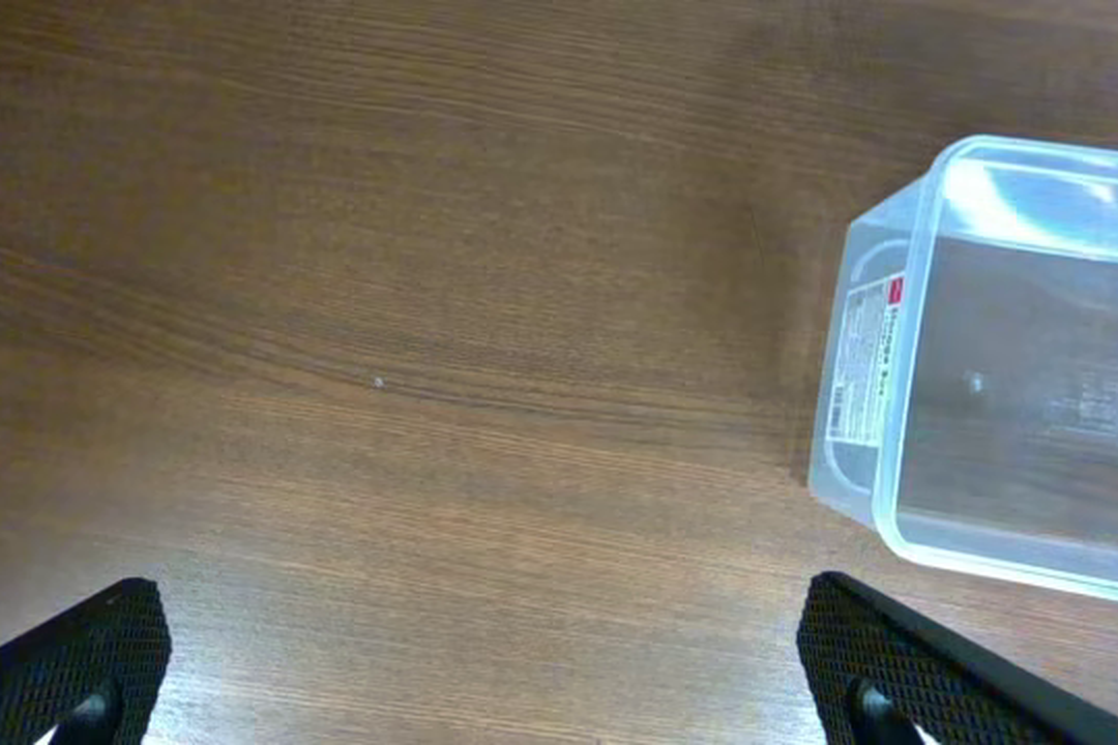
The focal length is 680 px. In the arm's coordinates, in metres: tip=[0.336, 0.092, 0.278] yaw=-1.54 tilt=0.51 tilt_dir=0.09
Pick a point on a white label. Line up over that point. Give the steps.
White label: at (862, 375)
Where the gripper would land: (504, 458)
Error right in the image ~ 0.171 m
Error up in the image ~ 0.046 m
Image right, in the arm's axes = (cos(yaw), sin(yaw)) = (cos(-1.54), sin(-1.54)) = (0.031, -1.000)
Image up, in the arm's axes = (-sin(yaw), cos(yaw)) = (1.000, 0.031)
Move = error right * image right + error up * image up = 0.171 * (0.031, -1.000) + 0.046 * (1.000, 0.031) = (0.051, -0.170) m
Target = tip + move = (0.336, 0.092) + (0.051, -0.170) = (0.387, -0.078) m
Length of the move = sqrt(0.051**2 + (-0.170)**2) = 0.177 m
Lined up already (within 0.02 m)? 0.177 >= 0.02, so no
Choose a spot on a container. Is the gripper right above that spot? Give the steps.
Container: at (980, 425)
Where the gripper would land: (504, 458)
Error right in the image ~ 0.270 m
Error up in the image ~ 0.022 m
Image right, in the arm's axes = (cos(yaw), sin(yaw)) = (cos(-1.54), sin(-1.54)) = (0.031, -1.000)
Image up, in the arm's axes = (-sin(yaw), cos(yaw)) = (1.000, 0.031)
Move = error right * image right + error up * image up = 0.270 * (0.031, -1.000) + 0.022 * (1.000, 0.031) = (0.030, -0.269) m
Target = tip + move = (0.336, 0.092) + (0.030, -0.269) = (0.366, -0.177) m
Length of the move = sqrt(0.030**2 + (-0.269)**2) = 0.271 m
Lined up (within 0.02 m)? 0.271 >= 0.02, so no
